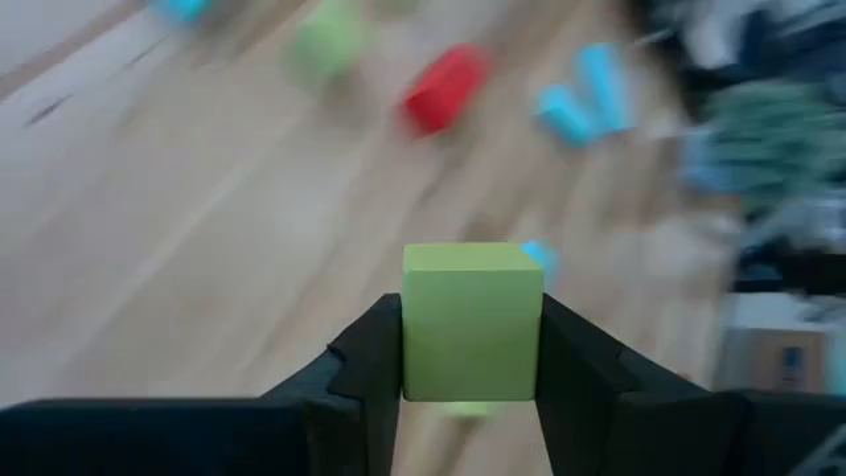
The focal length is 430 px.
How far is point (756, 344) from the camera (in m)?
2.548
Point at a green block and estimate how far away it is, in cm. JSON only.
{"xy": [471, 282], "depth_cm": 8.6}
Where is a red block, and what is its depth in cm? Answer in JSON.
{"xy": [444, 87], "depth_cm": 27.9}
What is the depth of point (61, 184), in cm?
17.8
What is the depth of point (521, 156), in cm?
35.9
